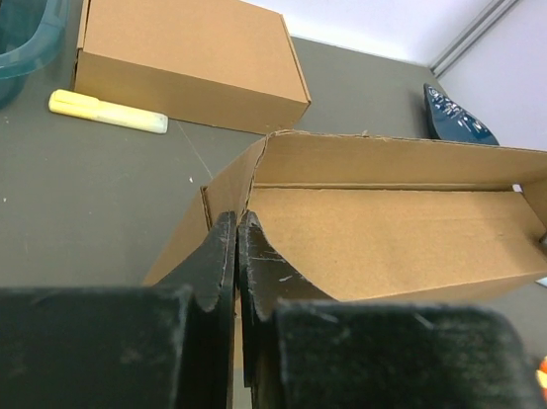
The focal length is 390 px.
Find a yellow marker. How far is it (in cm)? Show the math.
Pixel: (64, 102)
Edge pixels: (49, 99), (167, 125)
Span in the image = √((167 - 49)² + (125 - 99)²) = 121 px
True span ≈ 11.7 cm
Depth = focal length · true span / span in the image = 390 · 11.7 / 121 = 37.7 cm
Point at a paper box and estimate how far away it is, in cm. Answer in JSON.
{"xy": [376, 216], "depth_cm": 23.3}
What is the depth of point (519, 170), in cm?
27.2
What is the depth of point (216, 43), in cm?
44.9
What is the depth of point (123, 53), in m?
0.377
